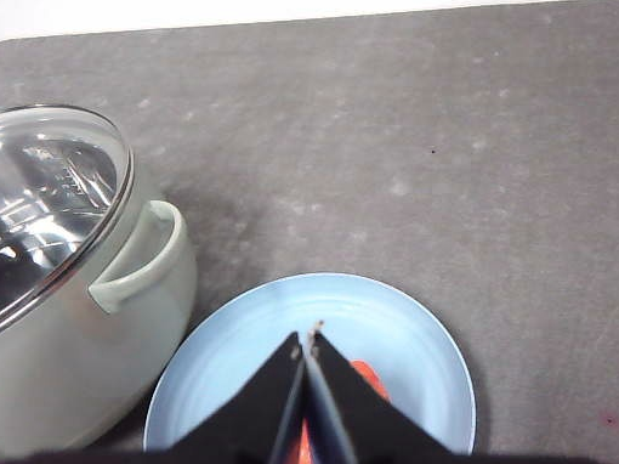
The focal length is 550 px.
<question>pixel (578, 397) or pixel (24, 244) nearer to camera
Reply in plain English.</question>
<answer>Measured from the camera, the closer of pixel (578, 397) and pixel (24, 244) is pixel (578, 397).</answer>
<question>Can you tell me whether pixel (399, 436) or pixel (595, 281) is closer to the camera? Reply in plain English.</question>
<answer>Looking at pixel (399, 436) and pixel (595, 281), what sits nearer the lens is pixel (399, 436).</answer>
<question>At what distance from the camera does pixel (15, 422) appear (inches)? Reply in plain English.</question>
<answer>The range from the camera to pixel (15, 422) is 11.7 inches.</answer>
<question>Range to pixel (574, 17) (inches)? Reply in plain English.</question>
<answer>The depth of pixel (574, 17) is 24.2 inches.</answer>
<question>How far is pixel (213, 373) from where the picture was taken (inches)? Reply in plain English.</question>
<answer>From where the picture was taken, pixel (213, 373) is about 15.0 inches away.</answer>
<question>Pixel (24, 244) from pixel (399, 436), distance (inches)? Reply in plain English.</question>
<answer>Measured in 3D, the distance from pixel (24, 244) to pixel (399, 436) is 17.7 inches.</answer>
